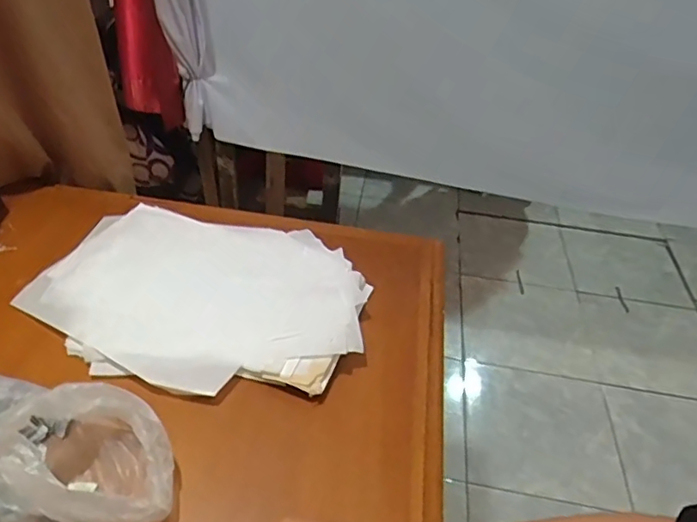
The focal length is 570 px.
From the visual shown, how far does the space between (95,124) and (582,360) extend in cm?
158.4

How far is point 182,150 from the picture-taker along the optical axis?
71.80 inches

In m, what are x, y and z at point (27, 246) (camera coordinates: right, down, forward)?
(-0.504, -0.022, 0.854)

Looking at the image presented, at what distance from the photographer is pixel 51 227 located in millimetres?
894

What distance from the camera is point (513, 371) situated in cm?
175.2

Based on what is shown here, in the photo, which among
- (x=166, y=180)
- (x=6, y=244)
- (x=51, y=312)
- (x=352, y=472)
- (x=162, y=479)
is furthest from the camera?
(x=166, y=180)

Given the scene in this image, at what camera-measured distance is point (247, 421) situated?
675 mm

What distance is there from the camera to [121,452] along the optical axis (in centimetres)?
59.6

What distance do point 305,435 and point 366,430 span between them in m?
0.07

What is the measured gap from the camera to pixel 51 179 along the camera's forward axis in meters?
0.98

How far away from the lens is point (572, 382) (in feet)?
5.74

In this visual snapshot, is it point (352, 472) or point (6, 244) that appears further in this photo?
point (6, 244)

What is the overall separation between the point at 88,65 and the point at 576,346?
5.358 feet

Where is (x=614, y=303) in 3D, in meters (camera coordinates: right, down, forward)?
(0.931, 0.150, 2.070)

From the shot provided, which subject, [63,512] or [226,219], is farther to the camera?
[226,219]

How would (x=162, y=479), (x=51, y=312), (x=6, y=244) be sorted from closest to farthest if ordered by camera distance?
(x=162, y=479) < (x=51, y=312) < (x=6, y=244)

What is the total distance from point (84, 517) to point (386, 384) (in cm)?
37.4

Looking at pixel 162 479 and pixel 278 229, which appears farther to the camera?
pixel 278 229

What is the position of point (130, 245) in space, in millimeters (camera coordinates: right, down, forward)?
(-322, -23, 812)

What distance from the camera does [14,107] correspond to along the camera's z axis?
2.814ft

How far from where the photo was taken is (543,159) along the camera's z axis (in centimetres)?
131.7

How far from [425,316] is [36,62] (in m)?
0.69

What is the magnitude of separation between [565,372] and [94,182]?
4.833ft
